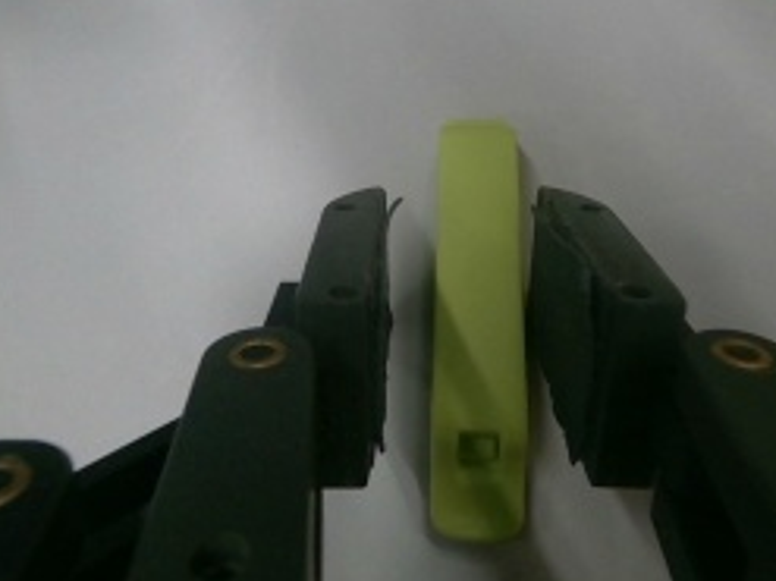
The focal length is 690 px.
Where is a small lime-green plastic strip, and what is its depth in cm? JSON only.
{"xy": [479, 325], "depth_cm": 8.6}
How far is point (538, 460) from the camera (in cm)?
10.1
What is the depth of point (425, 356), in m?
0.108
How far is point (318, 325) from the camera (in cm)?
7.2
